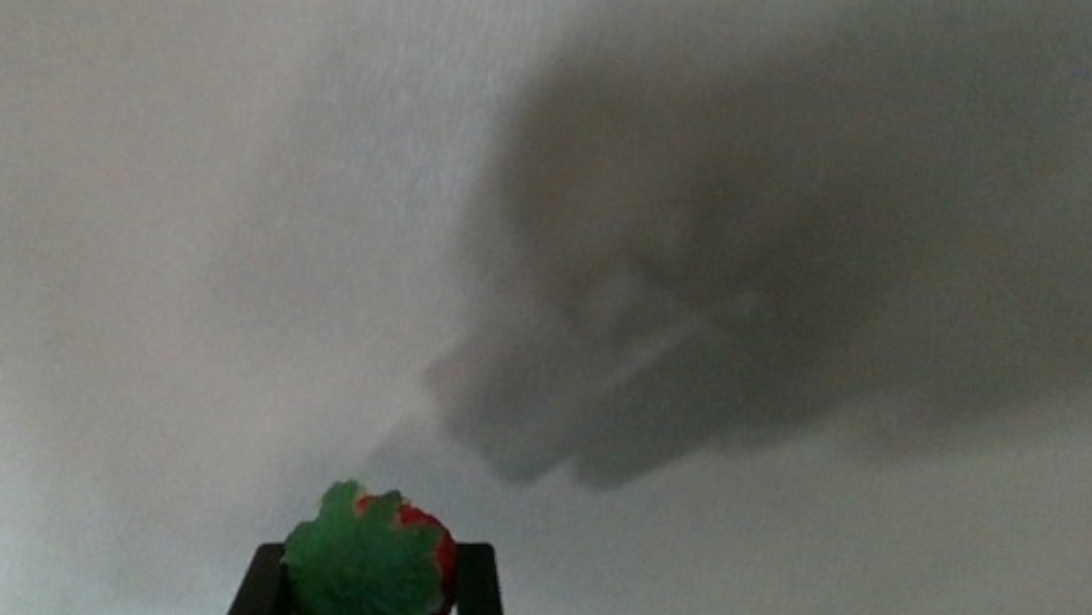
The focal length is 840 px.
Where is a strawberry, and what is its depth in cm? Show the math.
Position in the image: (370, 566)
Endpoints: (291, 578), (454, 578)
Size in pixels = 454 - 291 = 163 px
True size ≈ 2.8 cm
Depth = focal length · true size / size in pixels = 840 · 2.8 / 163 = 14.4 cm
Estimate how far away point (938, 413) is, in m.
0.137
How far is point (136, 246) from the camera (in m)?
0.189
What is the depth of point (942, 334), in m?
0.130
